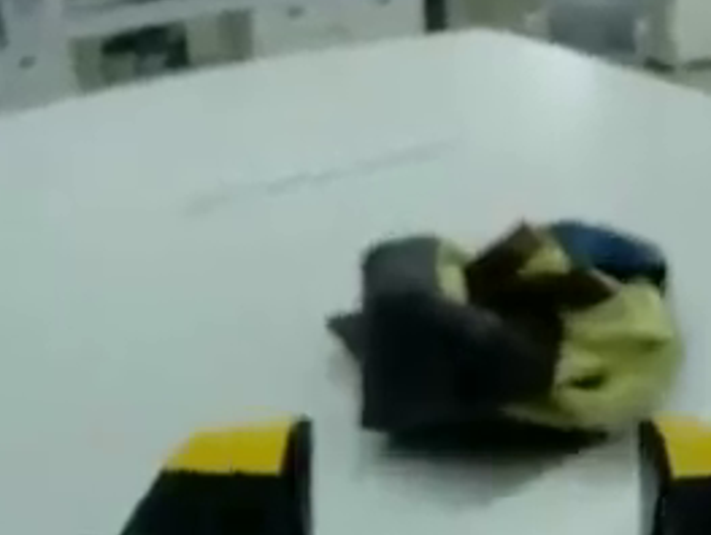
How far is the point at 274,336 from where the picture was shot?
13.75 inches

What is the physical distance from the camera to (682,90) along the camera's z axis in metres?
0.74

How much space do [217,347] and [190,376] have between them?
0.03 m

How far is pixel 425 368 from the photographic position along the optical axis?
0.25 metres

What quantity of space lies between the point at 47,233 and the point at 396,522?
1.406ft

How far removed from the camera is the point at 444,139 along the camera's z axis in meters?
0.62

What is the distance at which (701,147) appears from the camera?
541 millimetres

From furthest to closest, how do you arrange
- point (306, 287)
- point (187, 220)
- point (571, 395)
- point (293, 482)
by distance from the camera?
point (187, 220)
point (306, 287)
point (571, 395)
point (293, 482)

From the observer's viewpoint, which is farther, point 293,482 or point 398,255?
point 398,255

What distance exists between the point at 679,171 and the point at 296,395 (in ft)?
1.40

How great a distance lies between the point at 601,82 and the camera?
2.583 feet

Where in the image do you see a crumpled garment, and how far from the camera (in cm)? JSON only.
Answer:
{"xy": [517, 330], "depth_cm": 24.9}

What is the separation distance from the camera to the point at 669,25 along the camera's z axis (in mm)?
3305

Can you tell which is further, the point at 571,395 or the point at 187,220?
the point at 187,220

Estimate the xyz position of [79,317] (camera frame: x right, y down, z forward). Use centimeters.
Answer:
(-19.8, 4.0, 37.9)

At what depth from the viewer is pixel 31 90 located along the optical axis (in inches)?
75.85

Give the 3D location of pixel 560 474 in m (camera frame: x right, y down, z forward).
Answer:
(0.088, 0.096, 0.239)

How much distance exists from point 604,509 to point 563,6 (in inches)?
121.63
